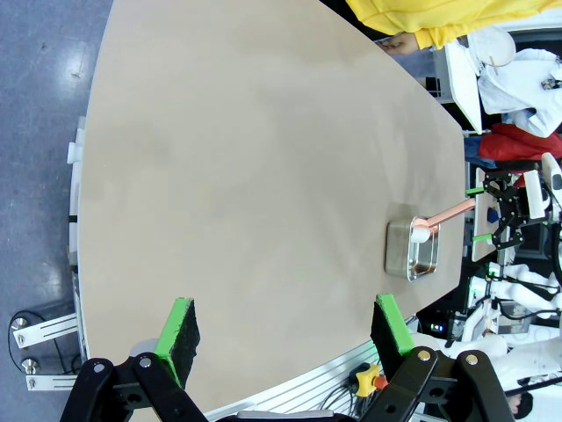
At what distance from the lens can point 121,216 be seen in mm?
263

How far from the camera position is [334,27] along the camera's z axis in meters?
0.471

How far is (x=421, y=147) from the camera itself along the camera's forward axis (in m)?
0.734

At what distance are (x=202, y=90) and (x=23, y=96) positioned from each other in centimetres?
91.7

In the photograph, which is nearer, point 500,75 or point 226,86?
point 226,86

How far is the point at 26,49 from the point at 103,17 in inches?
12.61

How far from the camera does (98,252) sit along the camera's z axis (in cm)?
24.8

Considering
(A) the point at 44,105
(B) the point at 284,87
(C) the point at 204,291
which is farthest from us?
(A) the point at 44,105

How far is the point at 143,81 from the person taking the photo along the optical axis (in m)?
0.268

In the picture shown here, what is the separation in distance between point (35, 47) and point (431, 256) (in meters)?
1.369

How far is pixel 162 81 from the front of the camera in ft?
0.925

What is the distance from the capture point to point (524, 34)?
5.915 feet

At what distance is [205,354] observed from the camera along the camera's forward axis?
327 millimetres

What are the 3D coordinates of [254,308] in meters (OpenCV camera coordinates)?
(-0.031, 0.111, 0.374)

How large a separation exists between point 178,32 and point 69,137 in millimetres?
853

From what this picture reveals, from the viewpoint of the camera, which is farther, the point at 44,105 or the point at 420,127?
the point at 44,105

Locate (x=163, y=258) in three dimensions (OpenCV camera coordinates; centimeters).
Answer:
(-11.2, 4.2, 29.4)

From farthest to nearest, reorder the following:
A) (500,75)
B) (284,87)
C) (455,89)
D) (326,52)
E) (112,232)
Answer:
1. (500,75)
2. (455,89)
3. (326,52)
4. (284,87)
5. (112,232)

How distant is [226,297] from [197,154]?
6.27 inches

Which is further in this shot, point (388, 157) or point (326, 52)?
point (388, 157)

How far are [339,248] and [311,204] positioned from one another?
3.80 inches

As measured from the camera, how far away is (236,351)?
357mm

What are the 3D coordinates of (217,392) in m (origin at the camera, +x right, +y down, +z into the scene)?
(-0.074, 0.210, 0.336)
